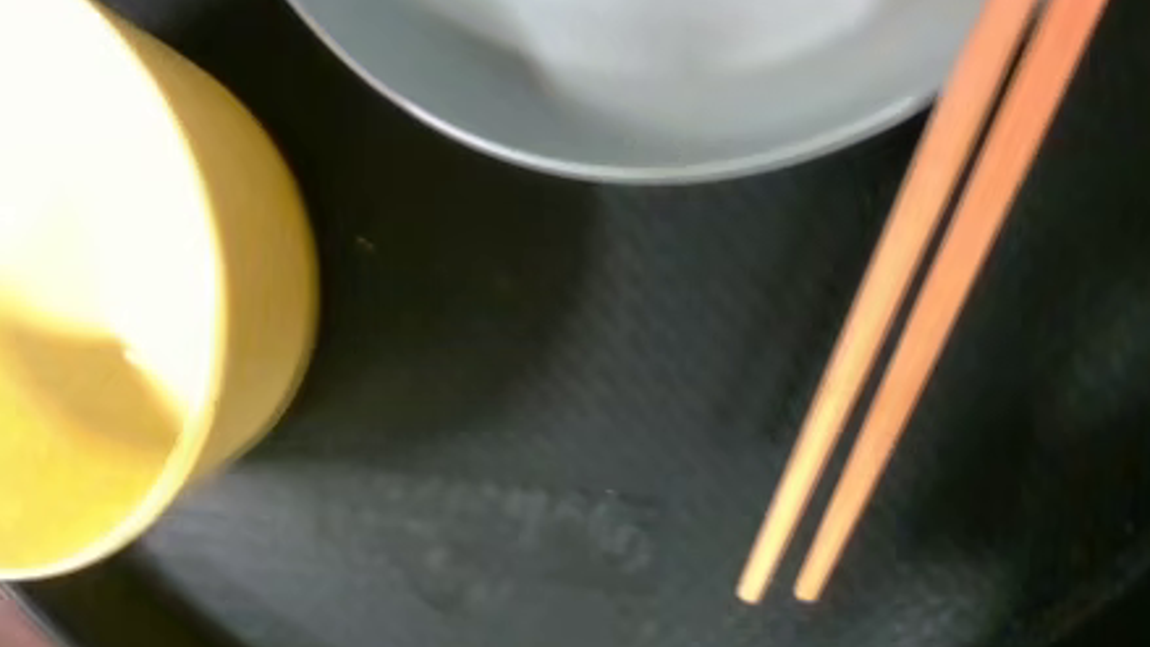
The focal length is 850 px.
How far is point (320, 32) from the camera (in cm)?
16.1
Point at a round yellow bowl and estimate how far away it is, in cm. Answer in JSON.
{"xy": [85, 247], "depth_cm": 20.1}
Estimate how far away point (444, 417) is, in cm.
19.2
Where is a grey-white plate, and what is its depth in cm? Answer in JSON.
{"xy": [630, 56], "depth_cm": 16.9}
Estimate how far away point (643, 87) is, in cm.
16.8
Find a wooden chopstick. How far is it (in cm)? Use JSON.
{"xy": [818, 436], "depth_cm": 17.3}
